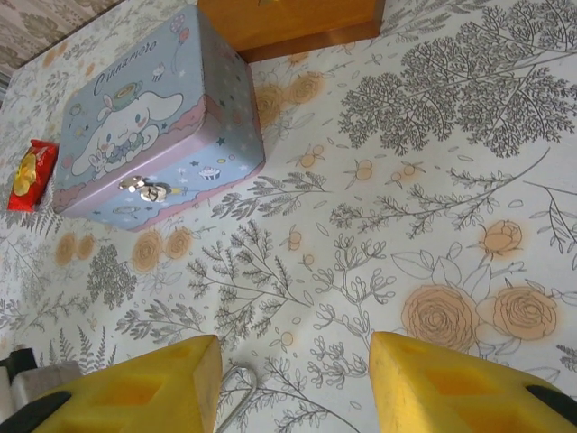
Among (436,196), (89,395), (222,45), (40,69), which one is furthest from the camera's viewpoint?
(40,69)

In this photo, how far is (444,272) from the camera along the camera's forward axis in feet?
0.66

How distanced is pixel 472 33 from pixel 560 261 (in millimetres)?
156

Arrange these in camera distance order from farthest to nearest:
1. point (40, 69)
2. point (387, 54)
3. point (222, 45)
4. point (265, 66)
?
point (40, 69), point (265, 66), point (222, 45), point (387, 54)

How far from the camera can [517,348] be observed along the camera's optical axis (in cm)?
17.3

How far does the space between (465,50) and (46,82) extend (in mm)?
651

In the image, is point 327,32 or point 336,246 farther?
point 327,32

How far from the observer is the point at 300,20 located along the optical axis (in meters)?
0.29

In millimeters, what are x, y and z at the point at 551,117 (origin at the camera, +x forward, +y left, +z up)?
(194, -145, 55)

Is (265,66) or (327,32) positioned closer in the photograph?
(327,32)

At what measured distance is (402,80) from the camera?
0.25 meters

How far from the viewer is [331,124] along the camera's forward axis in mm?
268

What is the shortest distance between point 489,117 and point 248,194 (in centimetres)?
17.9

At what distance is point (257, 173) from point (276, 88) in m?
0.08

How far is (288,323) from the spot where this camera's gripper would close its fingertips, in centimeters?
15.1

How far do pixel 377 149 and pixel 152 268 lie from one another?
0.22 meters

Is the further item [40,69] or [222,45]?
[40,69]

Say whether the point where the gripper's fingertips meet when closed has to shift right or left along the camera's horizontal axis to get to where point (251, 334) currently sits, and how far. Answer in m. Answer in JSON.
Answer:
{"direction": "left", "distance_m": 0.030}

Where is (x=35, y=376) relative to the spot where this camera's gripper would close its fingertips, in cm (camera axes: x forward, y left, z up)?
(5.6, 11.1, -3.3)

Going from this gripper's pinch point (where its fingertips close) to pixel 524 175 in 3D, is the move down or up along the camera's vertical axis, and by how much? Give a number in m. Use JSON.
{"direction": "up", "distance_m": 0.058}

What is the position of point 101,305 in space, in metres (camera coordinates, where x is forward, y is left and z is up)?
(0.346, 0.188, -0.088)

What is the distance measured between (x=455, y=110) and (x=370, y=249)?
10.4cm

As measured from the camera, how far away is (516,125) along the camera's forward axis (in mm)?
202

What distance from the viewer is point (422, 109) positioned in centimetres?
23.5

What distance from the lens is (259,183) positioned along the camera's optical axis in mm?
288

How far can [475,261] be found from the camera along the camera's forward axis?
19.4 cm

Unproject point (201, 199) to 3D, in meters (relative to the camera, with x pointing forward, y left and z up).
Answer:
(0.313, 0.080, 0.015)
